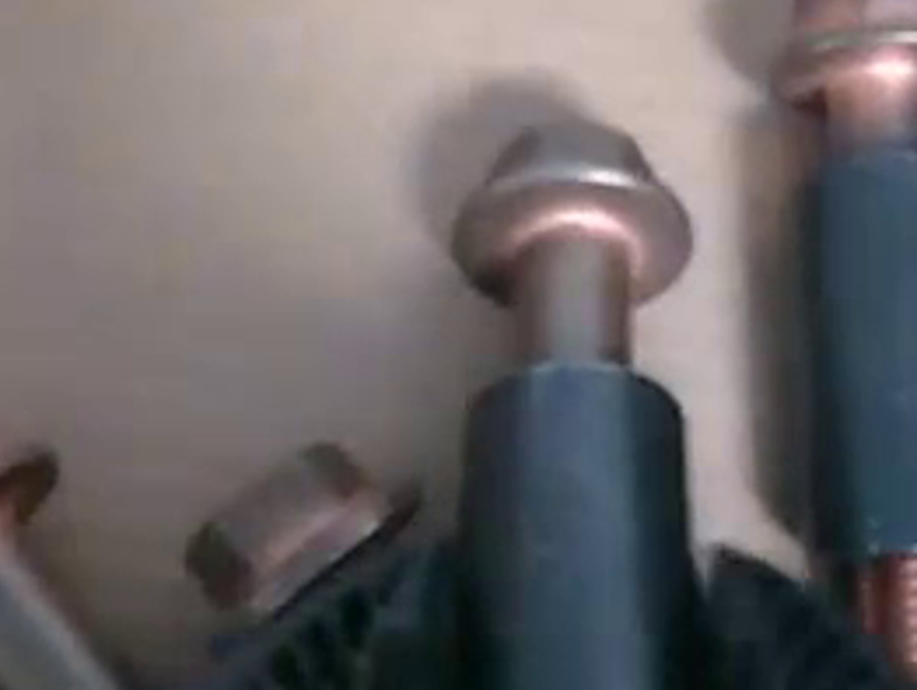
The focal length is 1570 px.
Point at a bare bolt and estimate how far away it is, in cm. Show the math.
Pixel: (313, 509)
Edge pixels: (205, 586), (368, 477)
Apparent size = sqrt((368 - 205)^2 + (586 - 477)^2) = 196 px
Actual size: about 1.6 cm
Distance from the camera = focal length * actual size / apparent size = 1570 * 1.6 / 196 = 12.8 cm
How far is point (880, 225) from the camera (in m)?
0.138
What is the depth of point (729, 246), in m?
0.153
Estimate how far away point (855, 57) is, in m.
0.142
